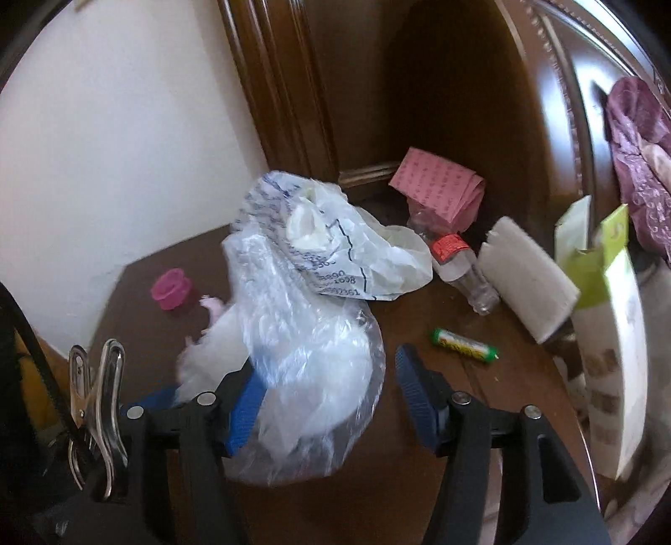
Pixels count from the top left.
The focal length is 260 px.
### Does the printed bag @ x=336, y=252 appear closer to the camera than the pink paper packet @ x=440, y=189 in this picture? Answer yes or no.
yes

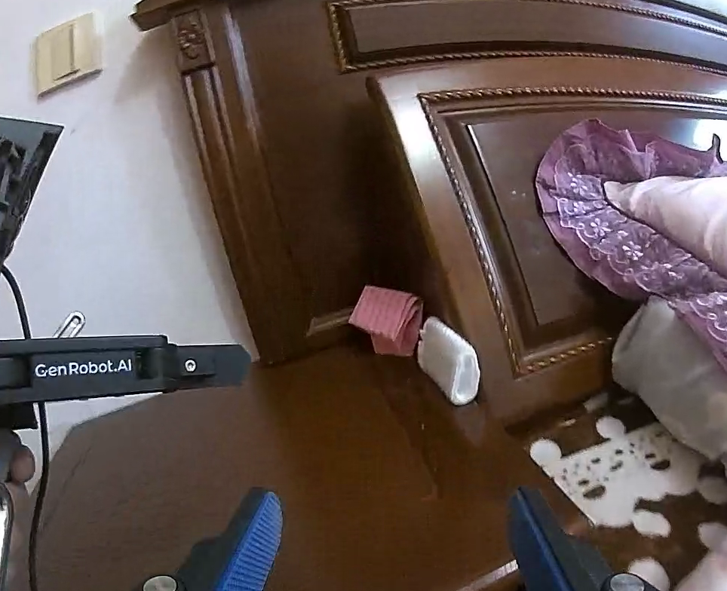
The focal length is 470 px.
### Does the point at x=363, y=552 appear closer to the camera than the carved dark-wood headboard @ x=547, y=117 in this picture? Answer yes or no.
yes

